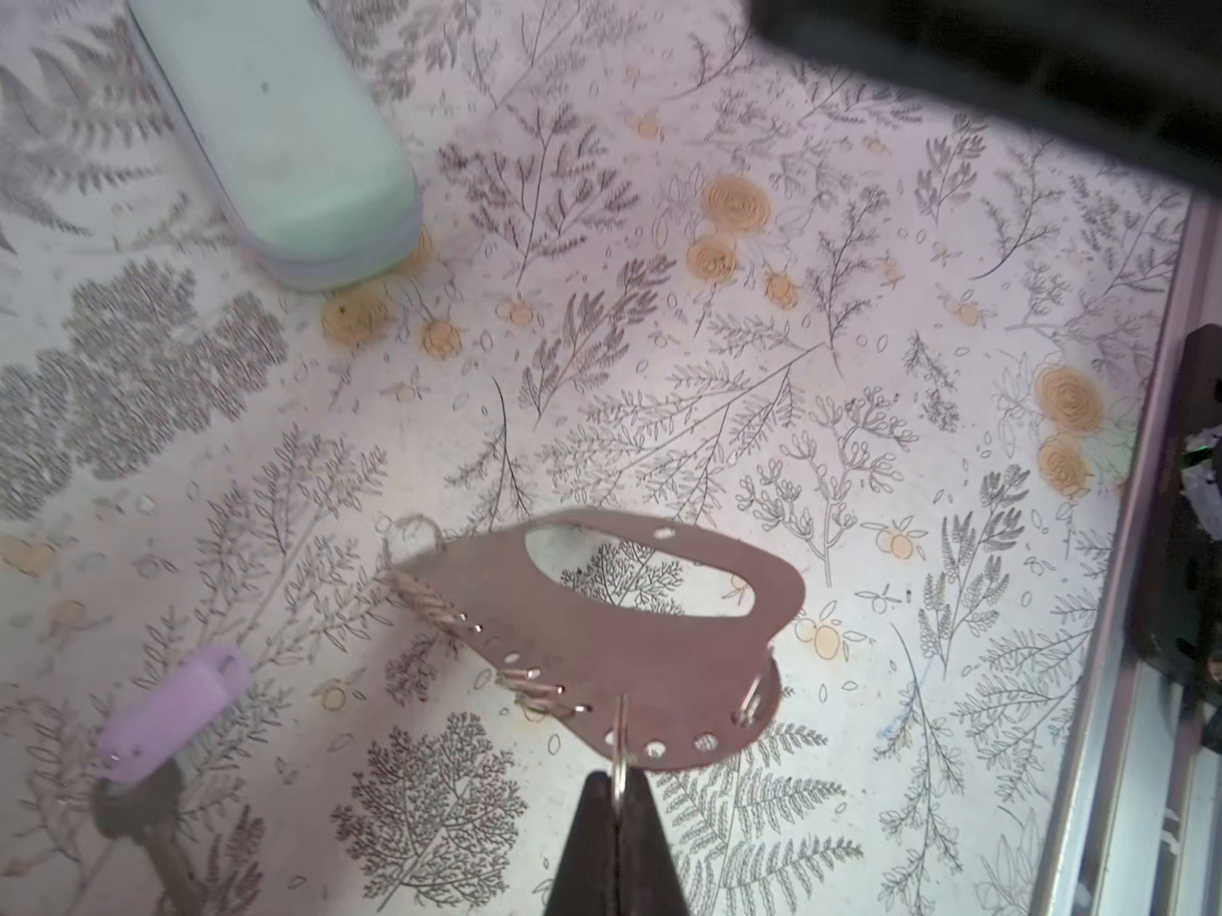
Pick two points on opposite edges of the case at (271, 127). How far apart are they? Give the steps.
True size ~ 7.2 cm
Endpoints: (200, 169), (357, 77)
Apparent size = sqrt((357 - 200)**2 + (169 - 77)**2) = 182 px
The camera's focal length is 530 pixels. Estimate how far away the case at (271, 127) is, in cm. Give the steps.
Distance from the camera = focal length * true size / apparent size = 530 * 7.2 / 182 = 21.0 cm
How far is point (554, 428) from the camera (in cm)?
23.6
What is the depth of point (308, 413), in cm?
22.3
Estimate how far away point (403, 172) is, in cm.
22.0
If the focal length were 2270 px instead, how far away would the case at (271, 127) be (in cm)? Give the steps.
Distance from the camera = focal length * true size / apparent size = 2270 * 7.2 / 182 = 89.8 cm
